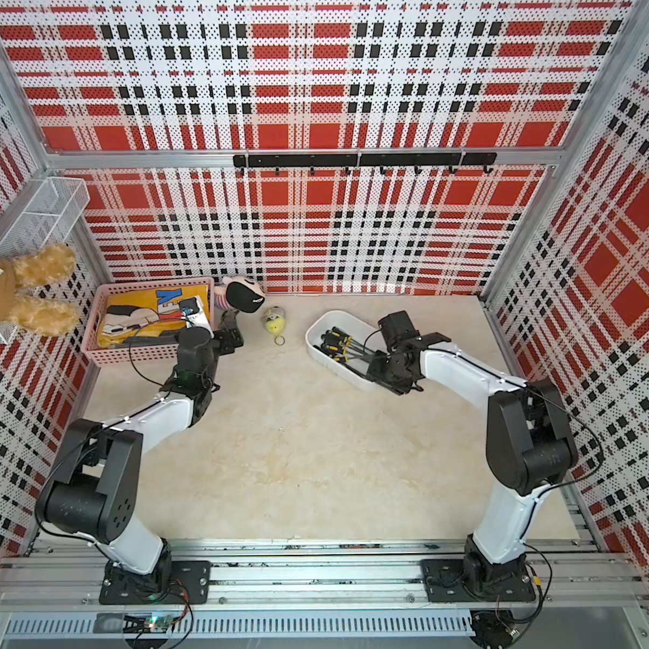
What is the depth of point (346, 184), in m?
0.996
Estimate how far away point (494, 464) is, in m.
0.540
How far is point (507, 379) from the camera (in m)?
0.554
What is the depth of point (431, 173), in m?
0.975
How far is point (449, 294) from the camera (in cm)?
127.8
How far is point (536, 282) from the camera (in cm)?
105.5
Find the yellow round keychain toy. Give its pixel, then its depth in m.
(273, 320), 1.117 m
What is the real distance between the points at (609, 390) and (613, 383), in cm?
2.2
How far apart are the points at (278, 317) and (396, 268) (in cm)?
41.1
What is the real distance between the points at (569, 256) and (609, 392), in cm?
32.8
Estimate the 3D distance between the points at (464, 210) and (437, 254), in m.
0.157
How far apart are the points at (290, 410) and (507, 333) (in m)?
0.714
